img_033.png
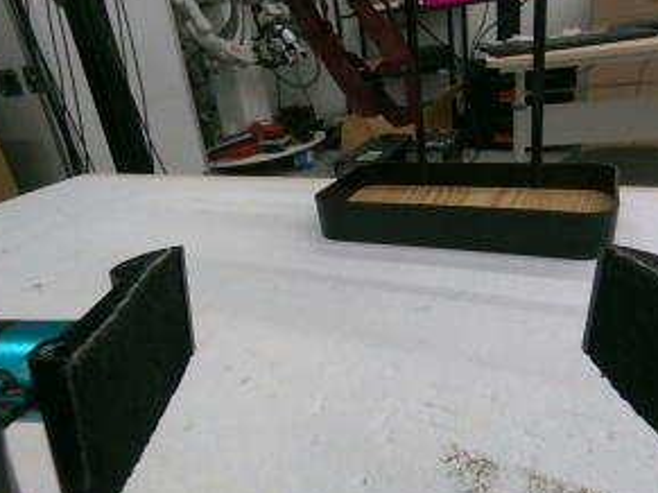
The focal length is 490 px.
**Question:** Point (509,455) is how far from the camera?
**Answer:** 6.6 in, roughly.

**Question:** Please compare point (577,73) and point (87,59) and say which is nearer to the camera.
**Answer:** point (87,59)

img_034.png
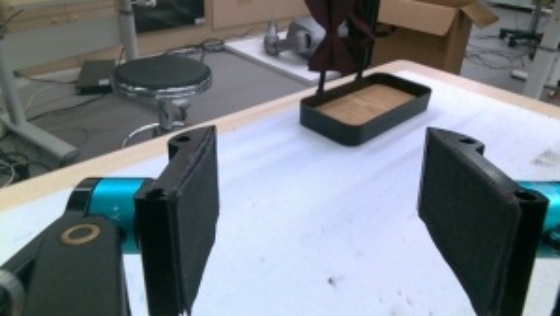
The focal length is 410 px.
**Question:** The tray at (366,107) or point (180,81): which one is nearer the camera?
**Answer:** The tray at (366,107) is in front.

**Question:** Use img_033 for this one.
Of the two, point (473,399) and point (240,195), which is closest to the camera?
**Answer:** Point (473,399).

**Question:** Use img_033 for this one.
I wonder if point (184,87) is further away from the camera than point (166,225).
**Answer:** Yes

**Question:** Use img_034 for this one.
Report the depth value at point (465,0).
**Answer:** Estimated at 84.3 in.

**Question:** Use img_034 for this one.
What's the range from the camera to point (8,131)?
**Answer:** Estimated at 66.7 in.

